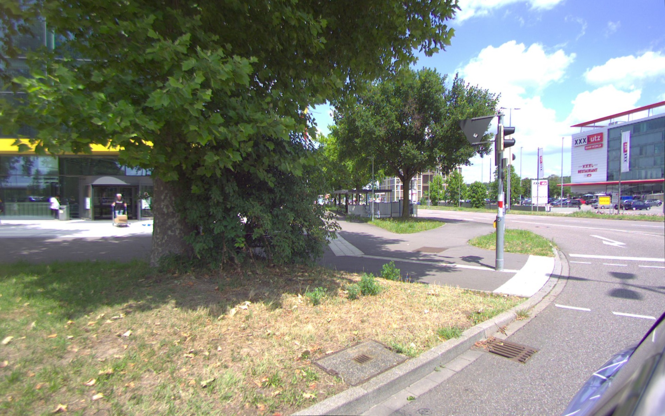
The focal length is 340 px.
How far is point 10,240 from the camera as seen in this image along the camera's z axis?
1446 cm

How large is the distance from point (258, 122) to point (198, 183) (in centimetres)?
143

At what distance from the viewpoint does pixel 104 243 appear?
13.9m

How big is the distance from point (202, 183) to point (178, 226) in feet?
3.17

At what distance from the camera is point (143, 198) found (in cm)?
682

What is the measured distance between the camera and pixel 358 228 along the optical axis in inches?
791

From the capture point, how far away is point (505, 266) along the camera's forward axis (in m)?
8.10

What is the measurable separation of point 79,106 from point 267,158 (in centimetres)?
245

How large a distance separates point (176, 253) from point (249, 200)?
1.60 meters

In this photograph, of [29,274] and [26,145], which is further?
[29,274]

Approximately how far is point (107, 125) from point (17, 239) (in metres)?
16.4

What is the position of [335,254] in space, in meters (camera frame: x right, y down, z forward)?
(0.24, 1.51, 10.75)

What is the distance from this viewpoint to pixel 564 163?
6544 cm

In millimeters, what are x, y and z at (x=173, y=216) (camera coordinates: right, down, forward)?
(-2607, 210, 5807)

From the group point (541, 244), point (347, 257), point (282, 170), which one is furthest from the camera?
point (541, 244)

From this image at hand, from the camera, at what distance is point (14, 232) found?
665 inches

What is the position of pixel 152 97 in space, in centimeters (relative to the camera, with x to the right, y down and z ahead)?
(-176, -103, 346)

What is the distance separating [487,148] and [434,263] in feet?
62.6

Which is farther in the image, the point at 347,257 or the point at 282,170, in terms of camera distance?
the point at 347,257

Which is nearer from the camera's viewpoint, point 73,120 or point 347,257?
point 73,120

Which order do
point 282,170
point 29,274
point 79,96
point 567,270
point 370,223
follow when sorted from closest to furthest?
point 79,96
point 282,170
point 29,274
point 567,270
point 370,223

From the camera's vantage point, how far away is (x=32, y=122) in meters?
3.64

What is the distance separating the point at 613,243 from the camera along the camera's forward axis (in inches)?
492
